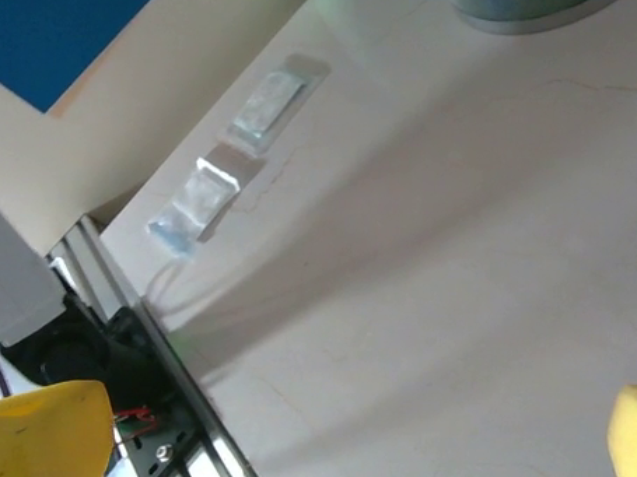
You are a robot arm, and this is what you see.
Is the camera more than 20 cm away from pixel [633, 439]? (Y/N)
N
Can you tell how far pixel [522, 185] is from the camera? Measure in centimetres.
42.6
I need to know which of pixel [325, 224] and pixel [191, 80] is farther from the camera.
pixel [191, 80]
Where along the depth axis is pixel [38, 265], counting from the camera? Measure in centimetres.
42.1
